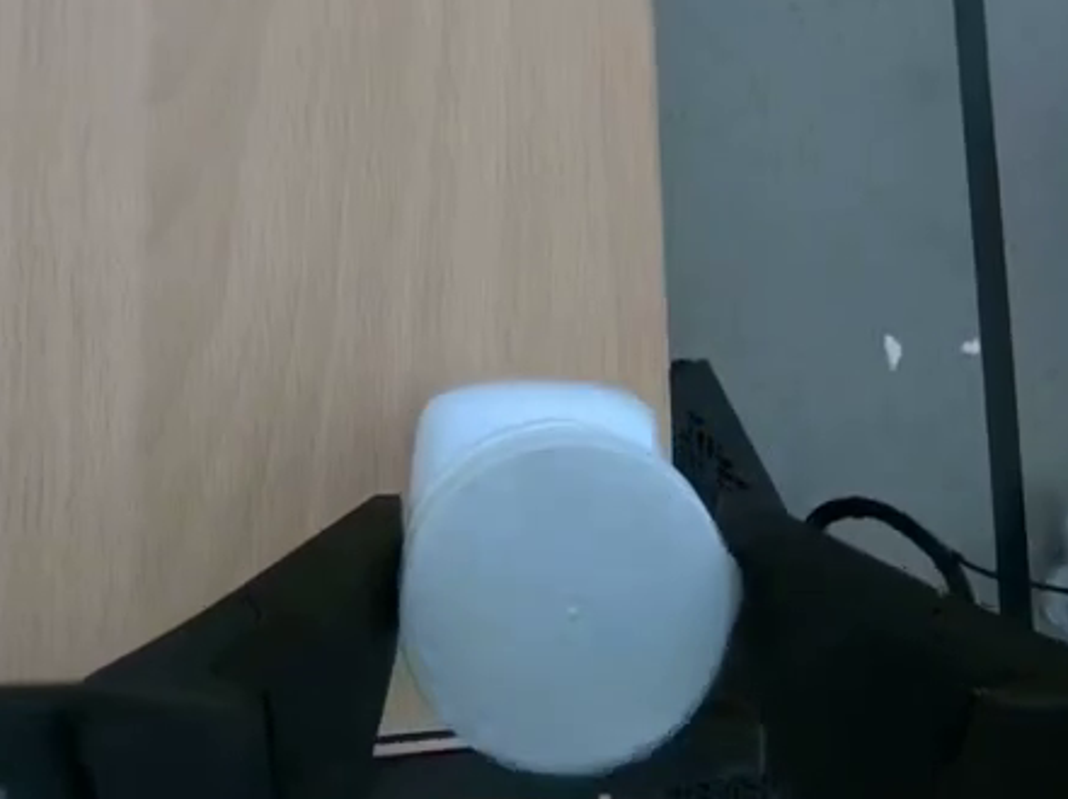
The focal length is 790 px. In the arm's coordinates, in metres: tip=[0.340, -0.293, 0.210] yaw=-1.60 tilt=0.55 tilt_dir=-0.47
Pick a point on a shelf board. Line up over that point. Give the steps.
Shelf board: pixel (69, 240)
Going straight down, the gripper lands at: (559, 523)
Error right in the image ≈ -0.083 m
Error up in the image ≈ 0.057 m
Image right, in the arm's axes = (cos(yaw), sin(yaw)) = (cos(-1.60), sin(-1.60)) = (-0.029, -1.000)
Image up, in the arm's axes = (-sin(yaw), cos(yaw)) = (1.000, -0.029)
Move = error right × image right + error up × image up = -0.083 × (-0.029, -1.000) + 0.057 × (1.000, -0.029) = (0.059, 0.081) m
Target = tip + move = (0.340, -0.293) + (0.059, 0.081) = (0.399, -0.212) m
Length of the move = √(0.059² + 0.081²) = 0.100 m
Lined up before moving (within 0.02 m)? 0.100 ≥ 0.02, so no
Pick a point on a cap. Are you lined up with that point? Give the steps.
Cap: pixel (432, 531)
Going straight down, the gripper lands at: (559, 523)
Error right in the image ≈ -0.022 m
Error up in the image ≈ 0.000 m
Image right, in the arm's axes = (cos(yaw), sin(yaw)) = (cos(-1.60), sin(-1.60)) = (-0.029, -1.000)
Image up, in the arm's axes = (-sin(yaw), cos(yaw)) = (1.000, -0.029)
Move = error right × image right + error up × image up = -0.022 × (-0.029, -1.000) + 0.000 × (1.000, -0.029) = (0.001, 0.022) m
Target = tip + move = (0.340, -0.293) + (0.001, 0.022) = (0.341, -0.271) m
Length of the move = √(0.001² + 0.022²) = 0.022 m
Lined up (within 0.02 m)? 0.022 ≥ 0.02, so no
